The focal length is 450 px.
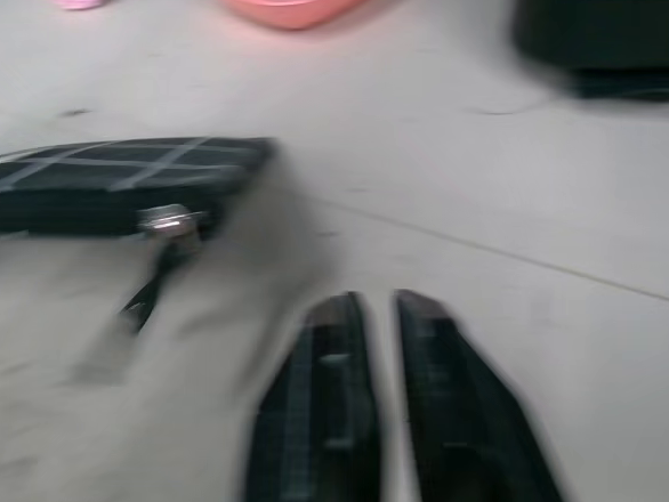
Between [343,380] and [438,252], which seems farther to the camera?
[438,252]

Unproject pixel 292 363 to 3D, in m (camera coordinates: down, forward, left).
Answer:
(0.018, 0.070, 0.006)

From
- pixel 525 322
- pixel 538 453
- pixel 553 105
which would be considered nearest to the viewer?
pixel 538 453

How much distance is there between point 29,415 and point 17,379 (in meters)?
0.019

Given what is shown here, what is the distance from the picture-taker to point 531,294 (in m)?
0.185

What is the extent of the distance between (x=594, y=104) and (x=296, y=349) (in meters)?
0.246

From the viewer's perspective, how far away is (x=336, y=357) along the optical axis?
7.0 cm

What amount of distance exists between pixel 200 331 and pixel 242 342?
0.018 meters

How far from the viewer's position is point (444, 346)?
74mm

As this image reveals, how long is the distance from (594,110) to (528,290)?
0.123m

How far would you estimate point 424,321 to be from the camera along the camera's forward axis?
80mm

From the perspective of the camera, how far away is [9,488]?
0.507 feet

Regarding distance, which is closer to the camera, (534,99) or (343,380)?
(343,380)

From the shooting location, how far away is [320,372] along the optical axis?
0.068 meters

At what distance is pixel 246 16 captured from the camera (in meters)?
0.342

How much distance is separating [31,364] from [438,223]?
0.188m

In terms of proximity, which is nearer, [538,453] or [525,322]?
[538,453]

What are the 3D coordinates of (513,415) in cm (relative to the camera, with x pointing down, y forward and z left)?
(2.4, 6.4, -2.6)

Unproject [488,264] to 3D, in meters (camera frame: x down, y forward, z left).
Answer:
(0.006, 0.196, -0.067)

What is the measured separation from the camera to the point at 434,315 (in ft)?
0.267

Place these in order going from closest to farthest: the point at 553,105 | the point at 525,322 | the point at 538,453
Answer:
the point at 538,453 → the point at 525,322 → the point at 553,105

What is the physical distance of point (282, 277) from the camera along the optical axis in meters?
0.196

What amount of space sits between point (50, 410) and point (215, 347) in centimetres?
6.8
